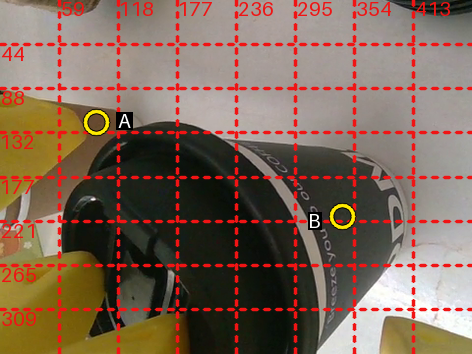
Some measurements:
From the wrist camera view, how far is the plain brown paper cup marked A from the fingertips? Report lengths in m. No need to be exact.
0.21 m
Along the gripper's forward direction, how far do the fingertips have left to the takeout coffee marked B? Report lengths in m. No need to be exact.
0.03 m
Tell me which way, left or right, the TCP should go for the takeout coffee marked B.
right
